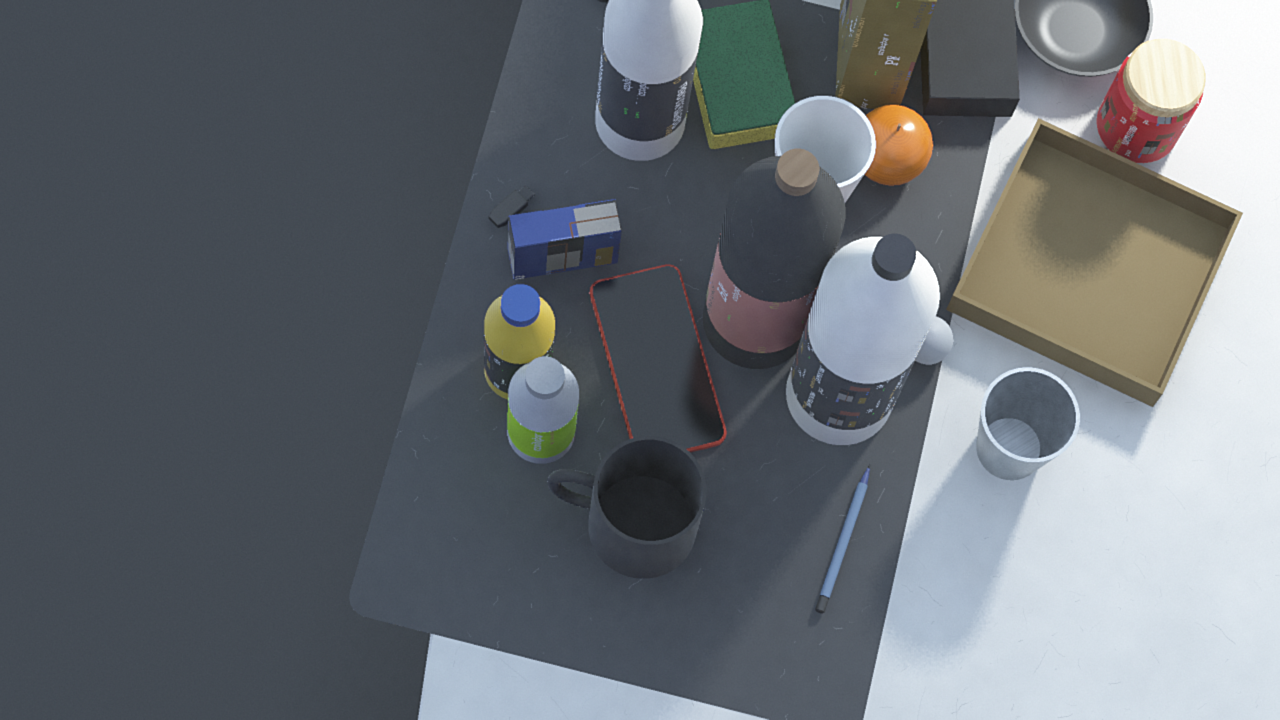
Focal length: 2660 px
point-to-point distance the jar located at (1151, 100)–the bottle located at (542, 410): 56 cm
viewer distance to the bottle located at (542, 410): 203 cm
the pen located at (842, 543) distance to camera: 212 cm
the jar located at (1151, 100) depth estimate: 215 cm
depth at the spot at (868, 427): 212 cm
